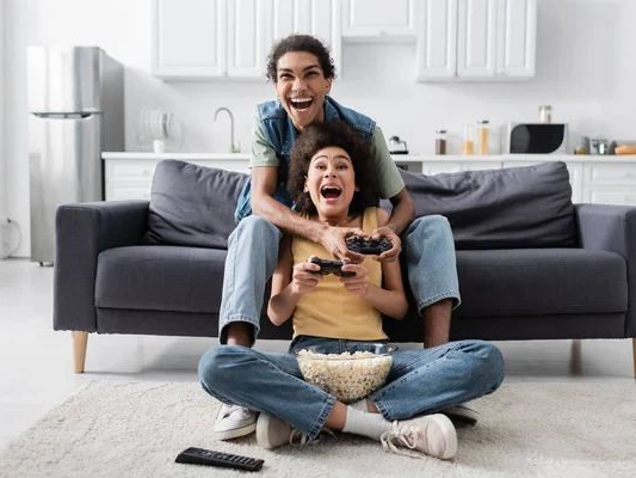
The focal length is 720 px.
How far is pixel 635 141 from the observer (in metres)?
5.30

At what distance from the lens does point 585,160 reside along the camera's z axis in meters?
4.88

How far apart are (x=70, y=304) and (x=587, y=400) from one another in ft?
5.29

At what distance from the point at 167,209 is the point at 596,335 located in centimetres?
158

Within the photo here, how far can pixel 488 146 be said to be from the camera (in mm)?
5486

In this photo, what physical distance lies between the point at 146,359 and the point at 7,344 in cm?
62

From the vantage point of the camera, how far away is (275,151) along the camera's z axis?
7.12 feet

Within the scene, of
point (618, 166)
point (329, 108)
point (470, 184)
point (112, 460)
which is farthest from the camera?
point (618, 166)

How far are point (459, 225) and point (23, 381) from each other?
157 centimetres

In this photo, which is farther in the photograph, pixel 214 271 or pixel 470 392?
pixel 214 271

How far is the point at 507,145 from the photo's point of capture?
5.30 meters

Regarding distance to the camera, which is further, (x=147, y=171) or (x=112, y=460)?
(x=147, y=171)

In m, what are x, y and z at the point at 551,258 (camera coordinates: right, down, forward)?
(0.75, 0.06, 2.29)

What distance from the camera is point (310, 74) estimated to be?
2114mm

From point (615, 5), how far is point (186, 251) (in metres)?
4.43

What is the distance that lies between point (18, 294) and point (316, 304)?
2.68 meters

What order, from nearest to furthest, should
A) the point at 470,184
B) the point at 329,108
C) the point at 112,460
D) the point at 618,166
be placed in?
the point at 112,460, the point at 329,108, the point at 470,184, the point at 618,166

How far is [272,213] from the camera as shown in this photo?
201 cm

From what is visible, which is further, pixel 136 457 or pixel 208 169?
pixel 208 169

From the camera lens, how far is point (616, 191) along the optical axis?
490 cm

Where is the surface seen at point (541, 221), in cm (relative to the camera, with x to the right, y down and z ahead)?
(82, -6, 263)

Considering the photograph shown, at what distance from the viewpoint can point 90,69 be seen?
506cm

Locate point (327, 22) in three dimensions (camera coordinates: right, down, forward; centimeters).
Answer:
(7, -155, 514)
